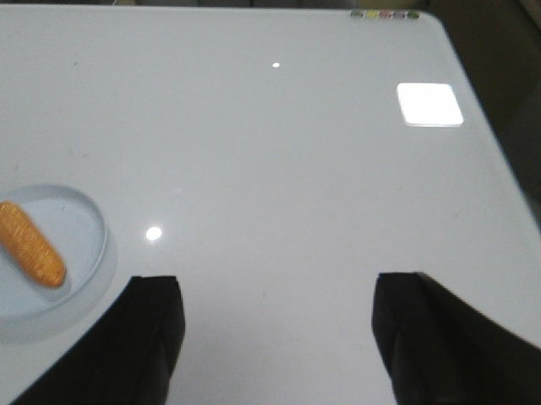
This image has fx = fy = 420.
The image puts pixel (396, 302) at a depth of 9.9 centimeters.
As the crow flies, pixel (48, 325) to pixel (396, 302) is 46.4 centimeters.
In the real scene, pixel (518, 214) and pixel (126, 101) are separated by 59.4 centimeters, point to point.
